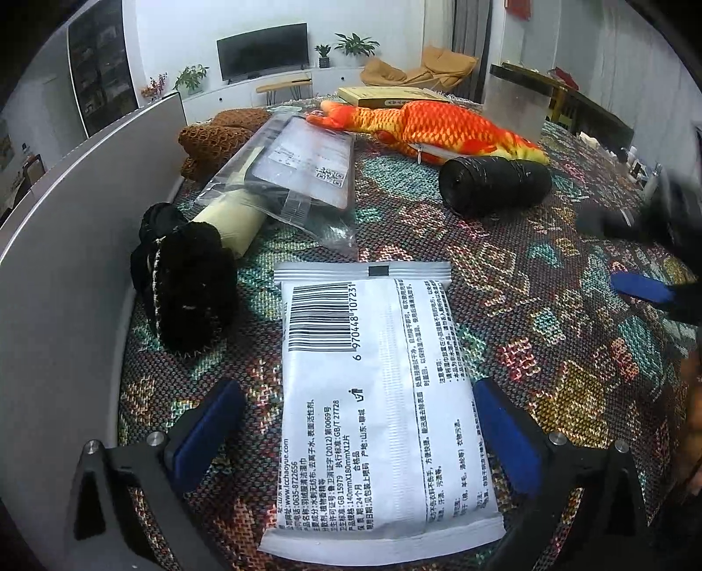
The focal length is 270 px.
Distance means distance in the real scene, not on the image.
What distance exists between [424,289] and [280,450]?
0.324 feet

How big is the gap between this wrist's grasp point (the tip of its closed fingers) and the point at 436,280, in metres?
0.063

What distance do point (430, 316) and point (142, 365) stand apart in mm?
154

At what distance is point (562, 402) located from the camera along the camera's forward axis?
0.326ft

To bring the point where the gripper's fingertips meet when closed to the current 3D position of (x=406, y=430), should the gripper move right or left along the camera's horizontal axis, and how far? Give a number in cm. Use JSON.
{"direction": "right", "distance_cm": 2.0}

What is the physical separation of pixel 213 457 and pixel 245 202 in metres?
0.129

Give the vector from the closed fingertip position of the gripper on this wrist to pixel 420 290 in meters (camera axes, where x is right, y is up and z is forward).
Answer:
(0.032, 0.041, 0.000)

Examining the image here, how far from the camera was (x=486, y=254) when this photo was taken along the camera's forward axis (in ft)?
0.519

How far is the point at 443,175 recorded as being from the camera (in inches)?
6.51

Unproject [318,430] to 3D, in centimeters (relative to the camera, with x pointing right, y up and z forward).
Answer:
(-1.3, -4.8, 9.2)

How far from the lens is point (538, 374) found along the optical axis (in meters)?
0.110

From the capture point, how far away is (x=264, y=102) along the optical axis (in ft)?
6.406

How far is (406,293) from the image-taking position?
12.9 centimetres

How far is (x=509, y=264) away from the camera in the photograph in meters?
0.153

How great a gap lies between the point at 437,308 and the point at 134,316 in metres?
0.178

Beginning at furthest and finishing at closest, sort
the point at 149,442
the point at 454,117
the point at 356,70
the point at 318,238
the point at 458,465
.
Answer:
the point at 356,70
the point at 454,117
the point at 318,238
the point at 458,465
the point at 149,442

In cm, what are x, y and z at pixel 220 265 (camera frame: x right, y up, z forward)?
(-6.0, 1.6, 11.0)

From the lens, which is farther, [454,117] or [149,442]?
[454,117]

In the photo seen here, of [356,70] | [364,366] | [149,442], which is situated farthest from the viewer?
[356,70]

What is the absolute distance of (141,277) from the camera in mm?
117

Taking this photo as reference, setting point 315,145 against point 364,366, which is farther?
point 315,145

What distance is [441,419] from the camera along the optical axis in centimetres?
9.4

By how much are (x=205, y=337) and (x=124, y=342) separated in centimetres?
6.8

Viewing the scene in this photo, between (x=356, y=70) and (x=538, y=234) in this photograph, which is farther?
(x=356, y=70)

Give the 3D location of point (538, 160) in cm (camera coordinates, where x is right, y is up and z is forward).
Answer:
(18.2, 14.0, 19.6)

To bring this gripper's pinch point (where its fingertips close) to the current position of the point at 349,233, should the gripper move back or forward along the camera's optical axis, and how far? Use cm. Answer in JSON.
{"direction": "forward", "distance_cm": 3.8}

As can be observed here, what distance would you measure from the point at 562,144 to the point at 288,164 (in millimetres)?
572
